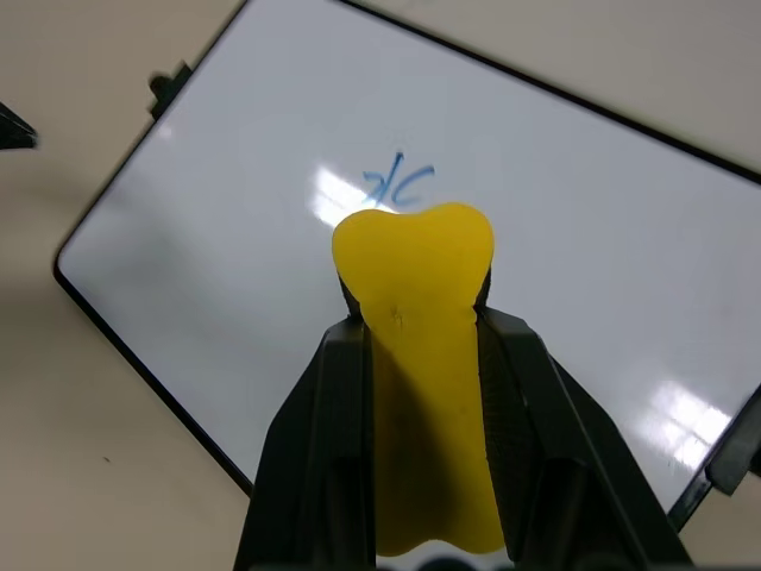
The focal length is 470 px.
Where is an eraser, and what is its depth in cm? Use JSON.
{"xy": [415, 309], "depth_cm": 9.4}
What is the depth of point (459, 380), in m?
0.09
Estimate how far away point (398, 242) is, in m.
0.10
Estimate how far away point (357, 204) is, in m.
0.20
